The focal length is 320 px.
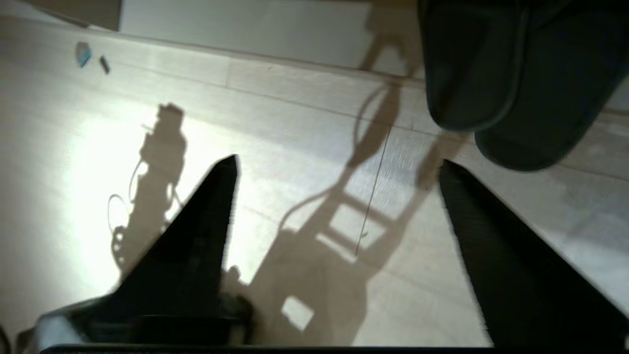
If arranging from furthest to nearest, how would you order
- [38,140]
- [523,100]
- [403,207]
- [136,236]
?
[38,140]
[136,236]
[403,207]
[523,100]

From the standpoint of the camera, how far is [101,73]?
747mm

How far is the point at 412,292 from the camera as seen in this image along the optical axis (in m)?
0.430

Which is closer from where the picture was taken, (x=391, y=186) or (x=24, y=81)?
(x=391, y=186)

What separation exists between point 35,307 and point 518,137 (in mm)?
1424

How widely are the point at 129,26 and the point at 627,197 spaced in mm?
754

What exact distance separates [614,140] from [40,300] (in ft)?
4.768

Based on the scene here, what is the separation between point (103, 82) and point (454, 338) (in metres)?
0.876

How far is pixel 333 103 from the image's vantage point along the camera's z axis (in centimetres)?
46.4

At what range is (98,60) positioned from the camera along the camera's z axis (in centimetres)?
75.0

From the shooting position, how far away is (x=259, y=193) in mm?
544

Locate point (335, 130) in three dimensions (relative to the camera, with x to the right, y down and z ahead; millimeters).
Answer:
(32, -69, 466)

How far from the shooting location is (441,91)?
301 millimetres

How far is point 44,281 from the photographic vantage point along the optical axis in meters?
0.993

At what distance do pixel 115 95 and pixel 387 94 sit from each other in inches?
25.20

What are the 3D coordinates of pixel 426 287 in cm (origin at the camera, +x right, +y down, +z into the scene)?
(15.0, 14.8, 42.1)

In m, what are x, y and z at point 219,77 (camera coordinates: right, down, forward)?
(-0.171, -0.178, 0.568)

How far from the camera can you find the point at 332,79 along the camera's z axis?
460mm

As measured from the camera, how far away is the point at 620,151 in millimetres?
313

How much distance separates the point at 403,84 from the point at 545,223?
233mm

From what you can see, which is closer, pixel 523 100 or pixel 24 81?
pixel 523 100

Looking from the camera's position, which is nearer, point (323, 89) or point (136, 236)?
point (323, 89)

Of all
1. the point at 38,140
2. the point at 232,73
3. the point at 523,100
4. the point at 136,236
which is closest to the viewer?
the point at 523,100
